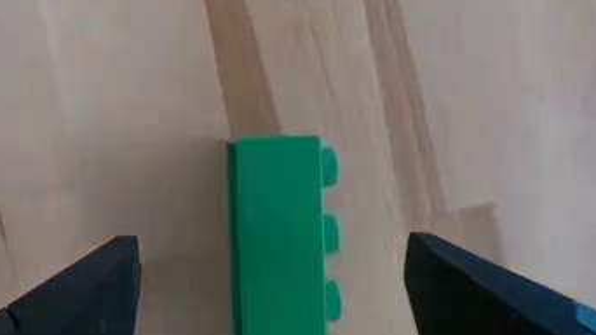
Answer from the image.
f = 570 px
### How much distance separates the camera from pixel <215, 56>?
15.7cm.

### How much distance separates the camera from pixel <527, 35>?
17.6cm.

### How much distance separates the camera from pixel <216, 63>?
15.7cm.

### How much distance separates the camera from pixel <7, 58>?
14.5cm.

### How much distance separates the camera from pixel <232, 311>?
15.8cm.

